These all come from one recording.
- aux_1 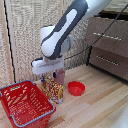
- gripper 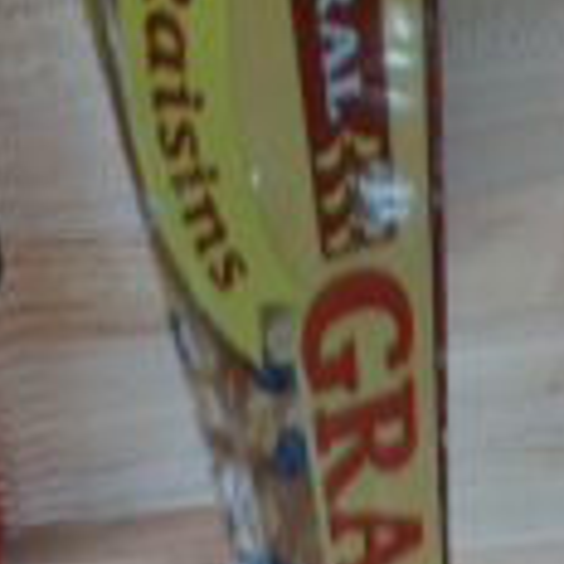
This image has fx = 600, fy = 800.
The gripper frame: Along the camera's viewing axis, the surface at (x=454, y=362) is 24.5 centimeters out.
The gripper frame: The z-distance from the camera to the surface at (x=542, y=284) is 23.0 centimeters.
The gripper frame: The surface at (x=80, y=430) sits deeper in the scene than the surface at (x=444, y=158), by 5.2 centimeters.
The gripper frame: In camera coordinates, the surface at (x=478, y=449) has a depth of 26.6 centimeters.
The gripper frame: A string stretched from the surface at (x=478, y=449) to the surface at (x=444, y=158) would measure 10.9 centimeters.
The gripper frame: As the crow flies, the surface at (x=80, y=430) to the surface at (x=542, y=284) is 19.4 centimeters.
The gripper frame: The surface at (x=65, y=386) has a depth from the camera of 25.0 centimeters.
